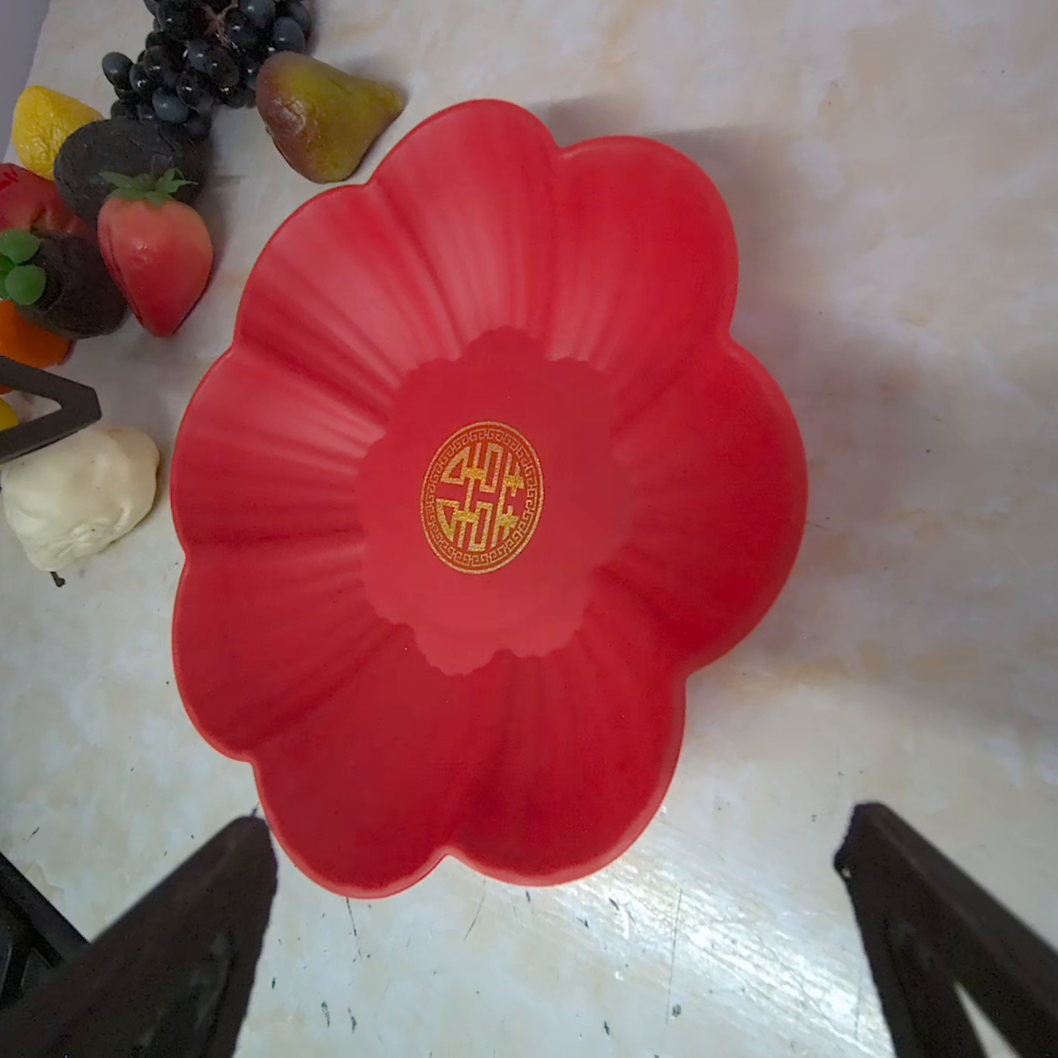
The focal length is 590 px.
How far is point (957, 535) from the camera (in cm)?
17.7
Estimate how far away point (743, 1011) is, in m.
0.182
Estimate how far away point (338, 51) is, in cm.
33.8
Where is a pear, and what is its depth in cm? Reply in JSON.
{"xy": [325, 112], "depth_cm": 28.3}
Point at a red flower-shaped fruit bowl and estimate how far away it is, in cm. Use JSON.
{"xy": [489, 468], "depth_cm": 24.9}
